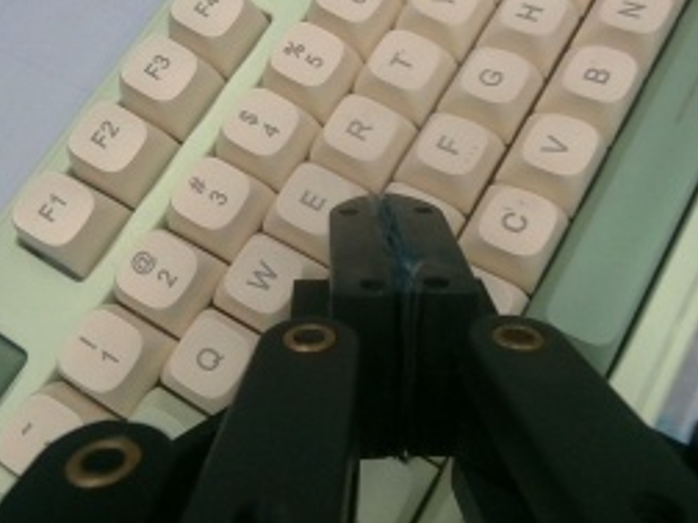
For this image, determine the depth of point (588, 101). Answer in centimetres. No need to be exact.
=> 12
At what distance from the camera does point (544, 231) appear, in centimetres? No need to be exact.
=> 11
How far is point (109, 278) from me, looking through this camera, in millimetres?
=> 126
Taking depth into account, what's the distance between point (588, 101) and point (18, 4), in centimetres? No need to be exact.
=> 19
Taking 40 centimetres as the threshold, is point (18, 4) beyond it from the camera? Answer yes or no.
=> no
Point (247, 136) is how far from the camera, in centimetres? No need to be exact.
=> 13
